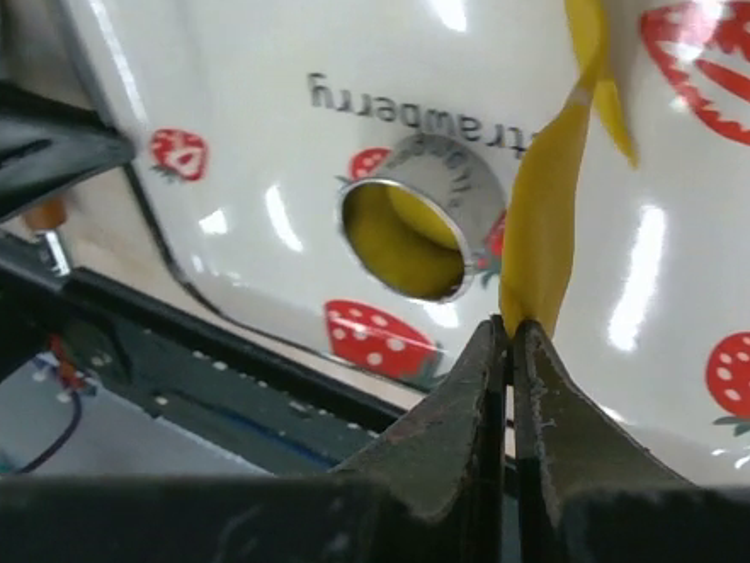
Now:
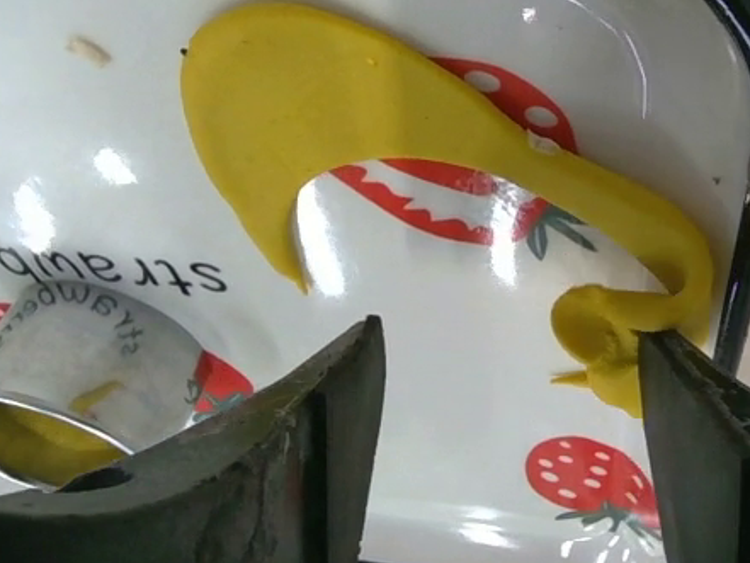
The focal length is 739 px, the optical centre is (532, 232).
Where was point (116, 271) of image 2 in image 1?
[478, 132]
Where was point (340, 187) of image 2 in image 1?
[666, 87]
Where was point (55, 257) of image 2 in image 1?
[441, 116]
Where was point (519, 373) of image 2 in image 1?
[735, 261]
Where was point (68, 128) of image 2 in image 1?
[503, 21]
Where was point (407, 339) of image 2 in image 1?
[666, 217]
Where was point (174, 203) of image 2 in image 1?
[545, 84]
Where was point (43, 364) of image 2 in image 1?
[425, 178]
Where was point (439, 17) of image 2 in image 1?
out of view
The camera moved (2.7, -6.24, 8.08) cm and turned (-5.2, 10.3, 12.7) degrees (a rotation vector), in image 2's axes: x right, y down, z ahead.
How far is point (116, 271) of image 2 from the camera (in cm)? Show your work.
Match in image 1: (478, 132)
Lens distortion: small
Without the rotation = (478, 132) rotated by (5.2, -10.3, -12.7) degrees = (310, 89)
Parallax in x = 310 - 116 = 194 px
Pixels from centre = 310 - 532 = -222 px
Depth = (focal length * move right - pixels from centre * move ahead) / parallax = (739 * 2.7 - (-222) * 8.08) / 194 = (1995.3 - (-1793.76)) / 194 = 3789.06 / 194 = 19.5 cm
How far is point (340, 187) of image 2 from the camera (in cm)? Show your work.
Match in image 1: (666, 87)
Lens distortion: small
Without the rotation = (666, 87) rotated by (5.2, -10.3, -12.7) degrees = (491, 7)
Parallax in y = 7 - 187 = -180 px
Pixels from centre = 7 - 232 = -225 px
Depth = (focal length * move down - pixels from centre * move ahead) / parallax = (739 * (-6.24) - (-225) * 8.08) / (-180) = (-4611.36 - (-1818)) / (-180) = -2793.36 / (-180) = 15.5 cm
